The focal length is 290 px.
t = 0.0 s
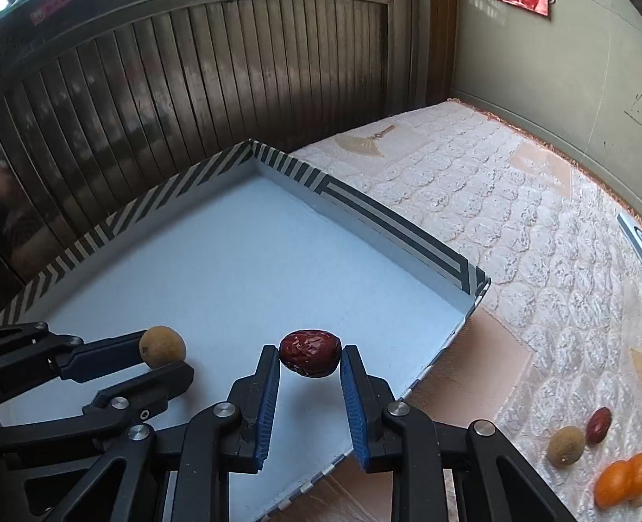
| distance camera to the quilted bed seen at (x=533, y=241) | 20cm |
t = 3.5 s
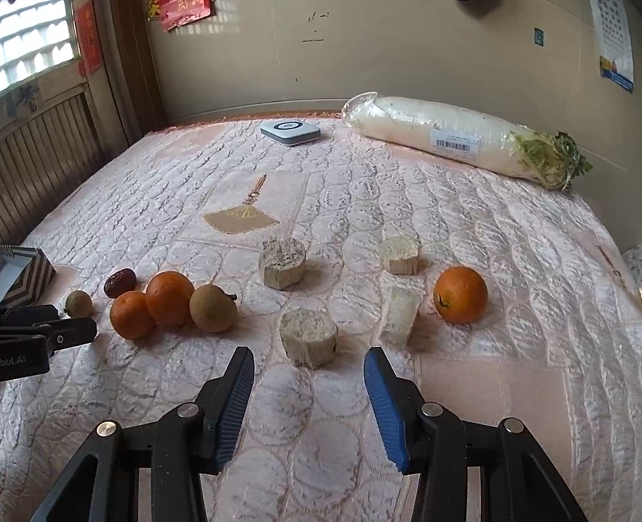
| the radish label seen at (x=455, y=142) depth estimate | 29cm |
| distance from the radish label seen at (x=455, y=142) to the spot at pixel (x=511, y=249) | 16cm |
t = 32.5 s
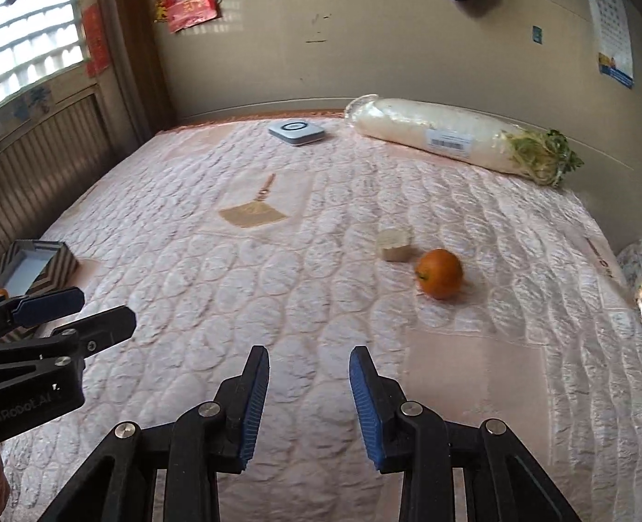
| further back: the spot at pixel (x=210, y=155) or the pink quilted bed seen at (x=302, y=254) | the spot at pixel (x=210, y=155) |
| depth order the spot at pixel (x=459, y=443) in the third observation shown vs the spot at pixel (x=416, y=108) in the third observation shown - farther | the spot at pixel (x=416, y=108) in the third observation shown |
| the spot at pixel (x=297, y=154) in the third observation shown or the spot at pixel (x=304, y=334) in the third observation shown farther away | the spot at pixel (x=297, y=154) in the third observation shown |
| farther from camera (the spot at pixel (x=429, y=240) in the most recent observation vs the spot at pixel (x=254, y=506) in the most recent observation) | the spot at pixel (x=429, y=240) in the most recent observation |
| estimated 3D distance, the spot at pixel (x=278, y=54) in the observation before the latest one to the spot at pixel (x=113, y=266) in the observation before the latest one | 63cm |
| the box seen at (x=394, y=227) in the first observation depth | 17cm |
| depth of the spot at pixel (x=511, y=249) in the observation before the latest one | 20cm |
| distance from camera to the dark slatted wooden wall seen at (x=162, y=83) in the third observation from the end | 24cm |
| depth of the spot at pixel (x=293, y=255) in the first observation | 19cm |
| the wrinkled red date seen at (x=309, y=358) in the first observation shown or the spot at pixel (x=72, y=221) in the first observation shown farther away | the spot at pixel (x=72, y=221) in the first observation shown |
